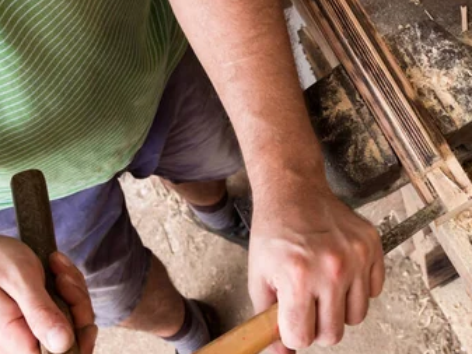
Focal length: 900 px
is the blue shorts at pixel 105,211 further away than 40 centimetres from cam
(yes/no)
Yes.
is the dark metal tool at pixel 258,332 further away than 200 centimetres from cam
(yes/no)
No.
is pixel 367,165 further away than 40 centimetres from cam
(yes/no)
Yes.
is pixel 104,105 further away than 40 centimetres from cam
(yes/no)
Yes.
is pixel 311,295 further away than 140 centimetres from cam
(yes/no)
No.
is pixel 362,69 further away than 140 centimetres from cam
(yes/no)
No.
